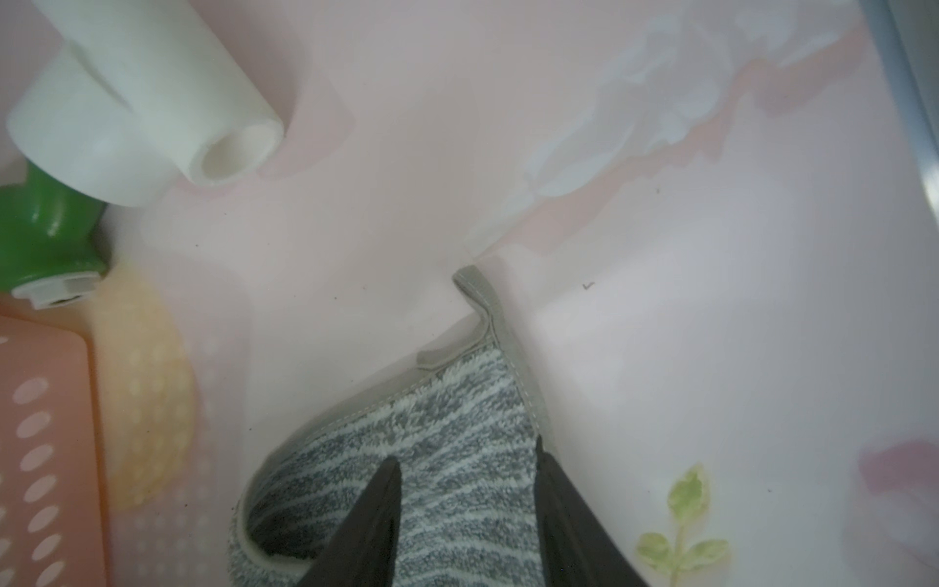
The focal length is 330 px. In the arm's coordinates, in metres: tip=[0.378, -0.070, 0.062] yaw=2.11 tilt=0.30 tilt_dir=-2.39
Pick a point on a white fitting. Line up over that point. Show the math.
White fitting: at (145, 104)
Where the gripper would land: (474, 396)
Error right in the picture ≈ -0.094 m
Error up in the picture ≈ 0.098 m
Picture right, in the arm's axes = (cos(yaw), sin(yaw)) = (cos(2.11), sin(2.11)) = (-0.513, 0.858)
Picture up, in the arm's axes = (-sin(yaw), cos(yaw)) = (-0.858, -0.513)
Move = error right × picture right + error up × picture up = -0.094 × (-0.513, 0.858) + 0.098 × (-0.858, -0.513) = (-0.036, -0.131) m
Goal = tip + move = (0.378, -0.070) + (-0.036, -0.131) = (0.342, -0.201) m
Length of the move = √((-0.036)² + (-0.131)²) = 0.136 m
Lined up already (within 0.02 m)? 0.136 ≥ 0.02, so no
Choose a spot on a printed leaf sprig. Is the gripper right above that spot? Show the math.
Printed leaf sprig: at (689, 496)
Where the gripper would land: (474, 396)
Error right in the picture ≈ 0.097 m
Error up in the picture ≈ -0.044 m
Picture right, in the arm's axes = (cos(yaw), sin(yaw)) = (cos(2.11), sin(2.11)) = (-0.513, 0.858)
Picture up, in the arm's axes = (-sin(yaw), cos(yaw)) = (-0.858, -0.513)
Move = error right × picture right + error up × picture up = 0.097 × (-0.513, 0.858) + (-0.044) × (-0.858, -0.513) = (-0.012, 0.106) m
Goal = tip + move = (0.378, -0.070) + (-0.012, 0.106) = (0.366, 0.036) m
Length of the move = √((-0.012)² + 0.106²) = 0.107 m
Lined up (within 0.02 m)? 0.107 ≥ 0.02, so no
